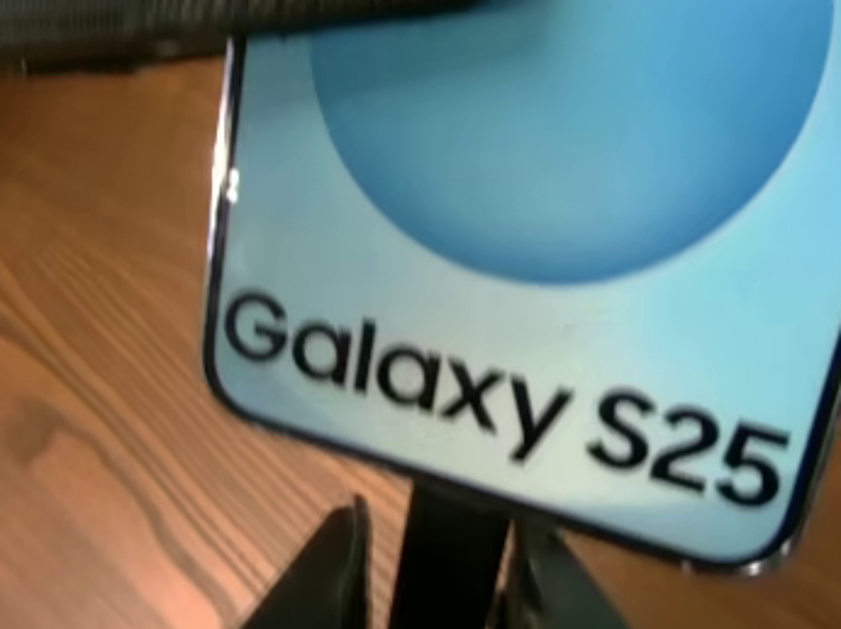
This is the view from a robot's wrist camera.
hand-frame displacement to the phone @ (561, 184): right 1.3cm, up 4.3cm, forward 0.8cm
